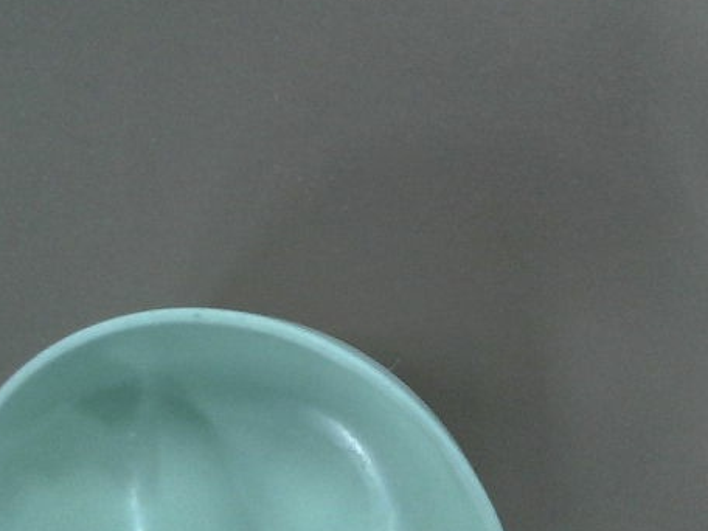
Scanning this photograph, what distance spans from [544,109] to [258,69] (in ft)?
0.26

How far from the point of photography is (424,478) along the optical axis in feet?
0.58

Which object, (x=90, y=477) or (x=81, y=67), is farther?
(x=81, y=67)

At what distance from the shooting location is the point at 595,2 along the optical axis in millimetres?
182

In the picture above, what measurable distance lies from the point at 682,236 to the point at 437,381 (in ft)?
0.24

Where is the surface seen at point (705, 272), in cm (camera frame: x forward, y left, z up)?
(18.3, -9.0, -0.2)

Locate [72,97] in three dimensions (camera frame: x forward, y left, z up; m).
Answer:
(0.211, 0.083, 0.049)

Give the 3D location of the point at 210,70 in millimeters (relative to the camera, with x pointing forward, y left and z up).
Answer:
(202, 40, 55)

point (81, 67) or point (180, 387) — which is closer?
point (180, 387)

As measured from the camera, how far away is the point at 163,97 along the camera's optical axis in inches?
8.09

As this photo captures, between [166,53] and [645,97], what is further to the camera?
[166,53]

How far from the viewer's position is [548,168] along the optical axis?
188 mm

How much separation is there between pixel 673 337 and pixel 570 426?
35 mm

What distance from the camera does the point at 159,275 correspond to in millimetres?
211

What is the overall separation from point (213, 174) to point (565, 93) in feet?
0.32

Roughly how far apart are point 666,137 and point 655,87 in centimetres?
1.3

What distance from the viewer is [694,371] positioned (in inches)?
7.33

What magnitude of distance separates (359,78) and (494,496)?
12.1cm

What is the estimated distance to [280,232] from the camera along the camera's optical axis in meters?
0.20

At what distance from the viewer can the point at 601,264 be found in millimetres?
188

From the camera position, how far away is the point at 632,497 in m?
0.19
